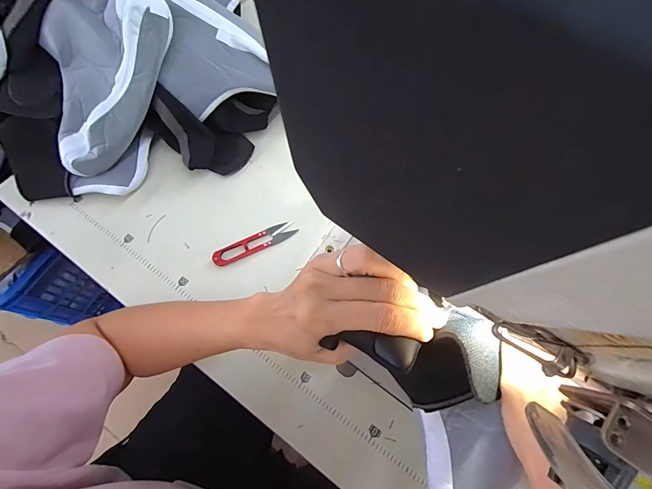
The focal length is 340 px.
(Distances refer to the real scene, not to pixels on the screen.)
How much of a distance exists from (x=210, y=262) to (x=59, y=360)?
200 mm

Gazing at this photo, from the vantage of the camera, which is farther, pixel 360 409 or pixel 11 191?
pixel 11 191

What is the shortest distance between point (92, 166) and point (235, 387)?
1.111ft

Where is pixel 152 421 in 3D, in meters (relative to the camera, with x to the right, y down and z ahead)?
(-0.278, 0.285, 0.542)

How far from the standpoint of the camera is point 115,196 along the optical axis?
18.44 inches

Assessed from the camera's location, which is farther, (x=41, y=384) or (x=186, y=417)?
(x=186, y=417)

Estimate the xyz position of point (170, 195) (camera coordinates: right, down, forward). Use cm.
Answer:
(-22.1, -6.9, 47.8)

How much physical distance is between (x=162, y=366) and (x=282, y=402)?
14.1 cm

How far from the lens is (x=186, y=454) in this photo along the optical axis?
1.621 feet

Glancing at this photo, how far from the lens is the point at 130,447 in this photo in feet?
1.72

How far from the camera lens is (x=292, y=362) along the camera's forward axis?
16.10 inches

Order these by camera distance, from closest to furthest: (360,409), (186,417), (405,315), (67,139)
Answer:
(405,315) < (360,409) < (67,139) < (186,417)

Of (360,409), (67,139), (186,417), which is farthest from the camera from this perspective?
(186,417)

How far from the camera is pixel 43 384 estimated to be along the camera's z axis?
245mm

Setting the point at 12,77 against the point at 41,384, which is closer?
the point at 41,384

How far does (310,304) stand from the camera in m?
0.21

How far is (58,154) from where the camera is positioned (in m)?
0.43

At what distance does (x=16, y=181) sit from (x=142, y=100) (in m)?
0.21

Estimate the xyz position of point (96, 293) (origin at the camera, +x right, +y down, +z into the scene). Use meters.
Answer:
(-0.518, 0.110, 0.763)

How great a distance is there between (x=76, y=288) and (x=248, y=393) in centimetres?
53.5

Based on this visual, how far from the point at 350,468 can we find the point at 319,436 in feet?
0.15

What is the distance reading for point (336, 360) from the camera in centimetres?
24.4

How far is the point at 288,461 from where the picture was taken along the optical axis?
0.51 metres
